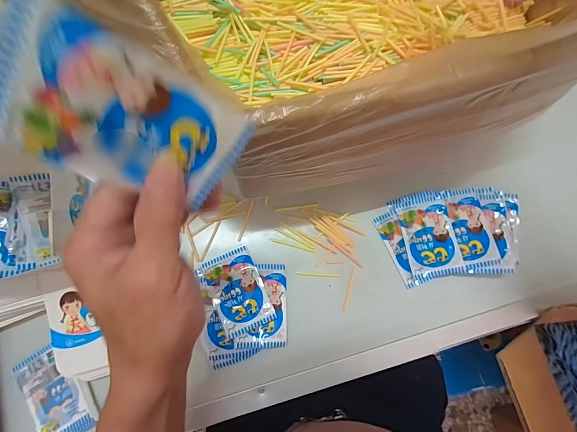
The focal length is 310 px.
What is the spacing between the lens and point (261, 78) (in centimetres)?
34.5

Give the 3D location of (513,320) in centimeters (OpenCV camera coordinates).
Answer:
(29.3, 13.7, 43.7)

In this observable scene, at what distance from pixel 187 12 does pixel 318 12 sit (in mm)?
154

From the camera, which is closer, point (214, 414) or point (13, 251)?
point (13, 251)

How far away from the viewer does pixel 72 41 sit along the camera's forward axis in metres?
0.107

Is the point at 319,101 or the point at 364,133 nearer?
the point at 319,101

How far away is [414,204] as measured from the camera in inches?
17.37

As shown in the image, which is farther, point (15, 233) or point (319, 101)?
point (15, 233)

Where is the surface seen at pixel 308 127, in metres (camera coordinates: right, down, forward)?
(0.015, -0.072, 0.250)

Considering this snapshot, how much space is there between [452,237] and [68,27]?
1.467 feet

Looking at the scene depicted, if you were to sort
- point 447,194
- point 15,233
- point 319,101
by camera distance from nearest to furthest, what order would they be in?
point 319,101, point 15,233, point 447,194

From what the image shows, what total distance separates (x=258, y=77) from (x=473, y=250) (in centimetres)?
34.7

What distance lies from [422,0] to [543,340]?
1.773 ft

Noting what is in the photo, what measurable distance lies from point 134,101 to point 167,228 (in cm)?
6.2

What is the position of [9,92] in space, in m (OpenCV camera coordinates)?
(-0.109, -0.049, 0.112)

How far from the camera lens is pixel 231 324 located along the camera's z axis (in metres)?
0.385

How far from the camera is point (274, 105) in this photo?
9.25 inches

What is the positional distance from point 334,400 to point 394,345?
122mm

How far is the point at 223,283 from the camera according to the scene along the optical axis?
1.316 ft

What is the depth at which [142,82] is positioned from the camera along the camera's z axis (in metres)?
0.125

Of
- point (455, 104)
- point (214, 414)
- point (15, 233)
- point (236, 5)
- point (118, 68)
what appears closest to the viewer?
point (118, 68)

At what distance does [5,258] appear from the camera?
0.295 metres

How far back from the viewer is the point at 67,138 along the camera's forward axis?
0.423 feet
